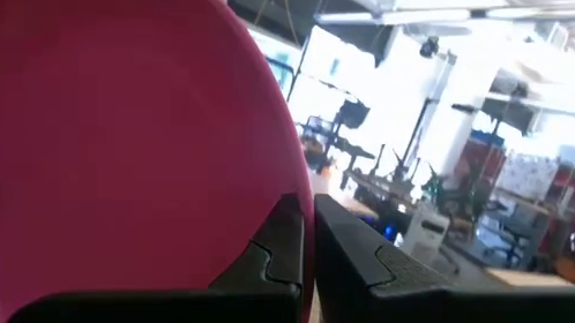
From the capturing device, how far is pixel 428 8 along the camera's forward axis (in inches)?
170.17

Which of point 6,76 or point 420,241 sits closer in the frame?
point 6,76

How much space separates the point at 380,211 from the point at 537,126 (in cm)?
272.2

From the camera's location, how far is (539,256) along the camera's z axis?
471.1 centimetres

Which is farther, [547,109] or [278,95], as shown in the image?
[547,109]

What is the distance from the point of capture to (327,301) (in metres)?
0.080

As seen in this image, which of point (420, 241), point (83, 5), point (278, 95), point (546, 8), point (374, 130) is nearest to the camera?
point (278, 95)

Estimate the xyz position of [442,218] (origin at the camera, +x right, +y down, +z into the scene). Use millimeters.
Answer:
(771, 282, 1880)

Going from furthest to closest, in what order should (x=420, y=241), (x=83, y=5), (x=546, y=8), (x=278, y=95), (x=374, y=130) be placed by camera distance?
(x=374, y=130) > (x=546, y=8) > (x=420, y=241) > (x=83, y=5) > (x=278, y=95)

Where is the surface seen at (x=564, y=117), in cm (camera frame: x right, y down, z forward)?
(343.6, -55.4, 465.2)

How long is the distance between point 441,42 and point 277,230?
5.273m

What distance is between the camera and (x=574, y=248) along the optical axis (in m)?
4.510

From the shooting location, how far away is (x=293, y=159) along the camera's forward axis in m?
0.108

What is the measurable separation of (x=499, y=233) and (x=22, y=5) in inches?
208.71

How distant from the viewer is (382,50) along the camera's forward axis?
4.820 m

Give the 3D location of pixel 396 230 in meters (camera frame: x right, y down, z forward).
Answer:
(0.962, 0.604, 3.346)

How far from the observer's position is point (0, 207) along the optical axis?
158 millimetres

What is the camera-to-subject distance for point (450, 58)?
15.556ft

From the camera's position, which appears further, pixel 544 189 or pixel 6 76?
pixel 544 189

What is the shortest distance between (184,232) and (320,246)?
72mm

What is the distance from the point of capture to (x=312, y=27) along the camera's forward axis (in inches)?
188.69

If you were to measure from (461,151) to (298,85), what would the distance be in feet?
6.980
